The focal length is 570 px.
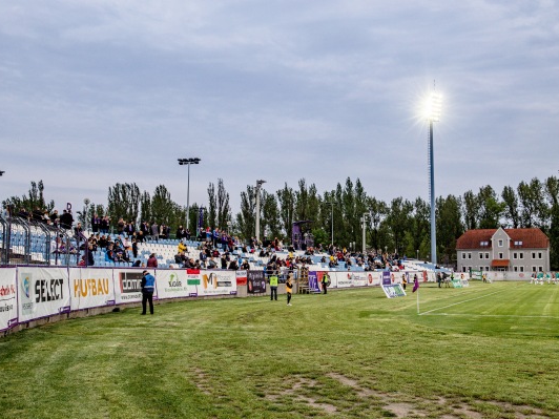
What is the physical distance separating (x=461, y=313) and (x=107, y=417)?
20.5 meters

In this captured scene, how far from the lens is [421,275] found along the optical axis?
7686 cm

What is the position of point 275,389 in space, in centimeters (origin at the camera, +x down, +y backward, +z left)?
(312, -987, 6)

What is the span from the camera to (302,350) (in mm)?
14459

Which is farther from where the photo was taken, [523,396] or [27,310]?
[27,310]

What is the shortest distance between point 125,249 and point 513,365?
27.2 metres

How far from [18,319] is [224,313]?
32.9 feet

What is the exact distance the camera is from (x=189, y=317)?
23361mm

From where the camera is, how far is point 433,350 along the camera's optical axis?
14.2 meters

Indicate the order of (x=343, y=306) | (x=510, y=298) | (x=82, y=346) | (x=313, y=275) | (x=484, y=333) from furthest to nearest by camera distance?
(x=313, y=275) > (x=510, y=298) > (x=343, y=306) > (x=484, y=333) > (x=82, y=346)

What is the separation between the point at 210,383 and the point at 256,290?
31.4 meters

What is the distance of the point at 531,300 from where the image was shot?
34572 mm

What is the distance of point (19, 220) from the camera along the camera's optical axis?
746 inches

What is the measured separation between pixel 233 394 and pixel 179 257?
28.6 m

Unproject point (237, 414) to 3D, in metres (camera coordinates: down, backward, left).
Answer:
(2.92, -8.10, 0.59)

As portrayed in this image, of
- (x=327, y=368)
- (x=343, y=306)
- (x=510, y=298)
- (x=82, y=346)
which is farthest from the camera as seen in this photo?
(x=510, y=298)

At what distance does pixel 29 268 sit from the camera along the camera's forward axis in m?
18.1

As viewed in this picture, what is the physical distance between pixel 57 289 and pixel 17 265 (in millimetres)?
3510

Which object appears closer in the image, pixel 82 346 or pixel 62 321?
pixel 82 346

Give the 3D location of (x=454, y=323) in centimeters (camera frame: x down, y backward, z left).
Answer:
(422, -2074, -644)

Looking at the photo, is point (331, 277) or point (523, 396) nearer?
point (523, 396)

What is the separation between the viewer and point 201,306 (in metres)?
29.9

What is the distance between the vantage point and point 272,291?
35.7 metres
